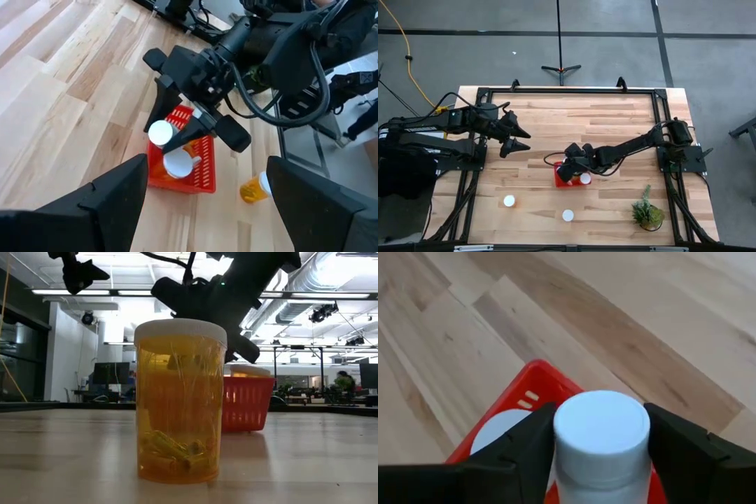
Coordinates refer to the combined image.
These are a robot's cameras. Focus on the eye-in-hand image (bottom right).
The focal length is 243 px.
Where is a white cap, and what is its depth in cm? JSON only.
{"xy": [602, 425], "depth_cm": 8.5}
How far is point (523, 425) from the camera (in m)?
0.081
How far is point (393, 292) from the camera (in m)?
0.269
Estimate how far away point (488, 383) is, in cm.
20.8
